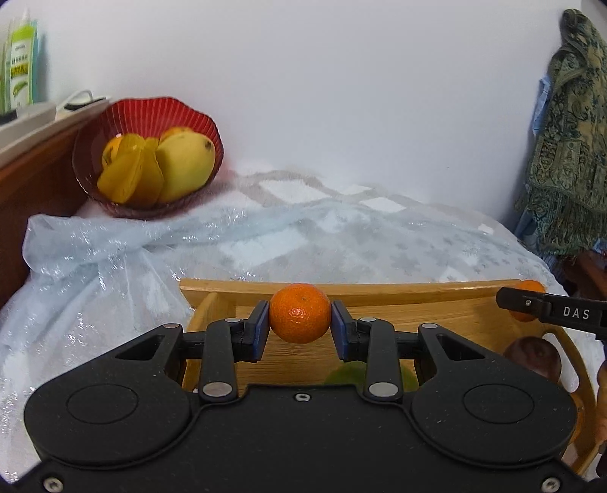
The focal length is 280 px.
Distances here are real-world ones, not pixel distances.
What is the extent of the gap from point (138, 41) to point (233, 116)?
24.3cm

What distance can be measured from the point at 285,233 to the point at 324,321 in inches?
7.66

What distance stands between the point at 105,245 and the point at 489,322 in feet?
1.294

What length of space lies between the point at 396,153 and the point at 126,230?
0.492m

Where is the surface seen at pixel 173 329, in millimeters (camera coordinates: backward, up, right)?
(-92, -33, -47)

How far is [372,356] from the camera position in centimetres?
7.8

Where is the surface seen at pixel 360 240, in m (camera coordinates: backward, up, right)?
(-0.346, -0.002, 0.071)

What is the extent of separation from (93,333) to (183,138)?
0.240 metres

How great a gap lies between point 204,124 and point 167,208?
0.163 metres

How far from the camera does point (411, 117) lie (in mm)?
487

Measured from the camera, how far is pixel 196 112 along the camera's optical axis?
1.301 feet

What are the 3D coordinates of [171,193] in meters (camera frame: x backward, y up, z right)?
(-0.311, 0.054, -0.157)

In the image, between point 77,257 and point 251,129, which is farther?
point 251,129

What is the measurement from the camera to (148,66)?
379 millimetres

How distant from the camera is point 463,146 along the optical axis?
52.7 cm

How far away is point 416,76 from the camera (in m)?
0.437

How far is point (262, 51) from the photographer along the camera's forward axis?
1.307 feet

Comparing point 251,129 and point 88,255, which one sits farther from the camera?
point 251,129

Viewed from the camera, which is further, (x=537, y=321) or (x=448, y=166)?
(x=448, y=166)

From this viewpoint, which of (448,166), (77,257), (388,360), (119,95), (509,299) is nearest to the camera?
(388,360)

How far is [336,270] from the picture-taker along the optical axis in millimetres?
288

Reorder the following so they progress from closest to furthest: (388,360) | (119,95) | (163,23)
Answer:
(388,360)
(163,23)
(119,95)

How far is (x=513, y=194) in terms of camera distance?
23.85 inches
